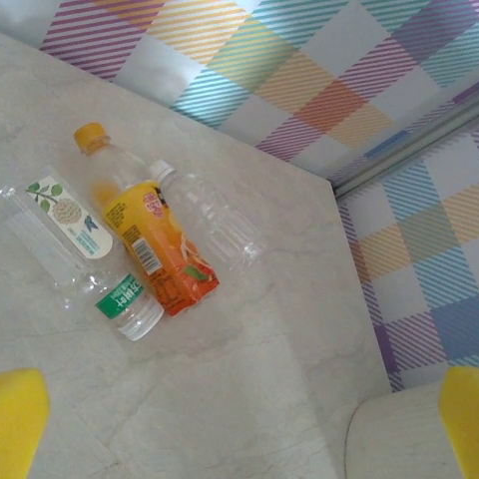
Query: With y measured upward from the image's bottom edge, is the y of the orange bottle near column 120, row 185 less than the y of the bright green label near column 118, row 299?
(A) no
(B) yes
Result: A
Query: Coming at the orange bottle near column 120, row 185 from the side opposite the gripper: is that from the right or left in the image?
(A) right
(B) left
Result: B
